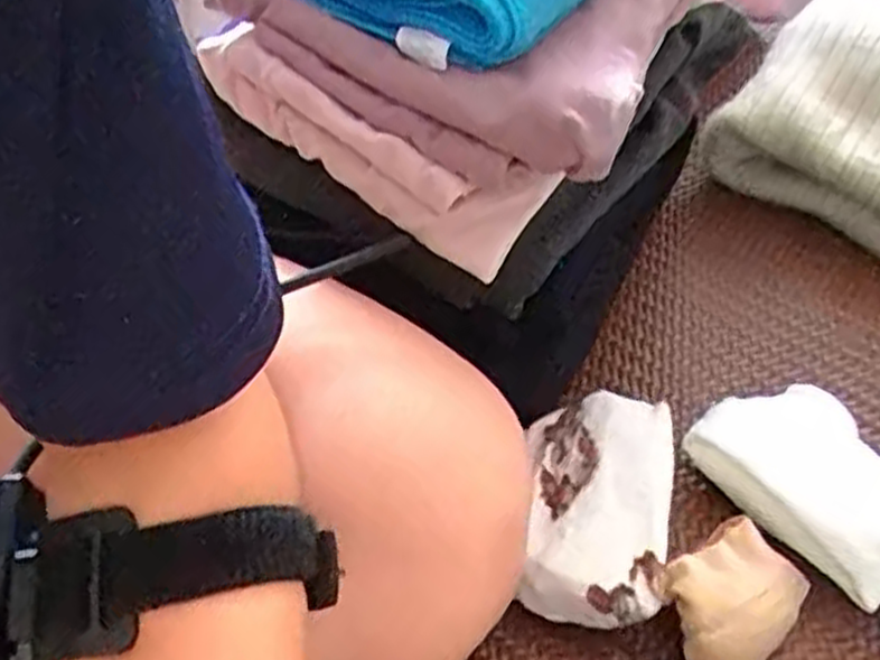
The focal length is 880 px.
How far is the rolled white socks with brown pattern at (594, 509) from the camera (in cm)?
36.6
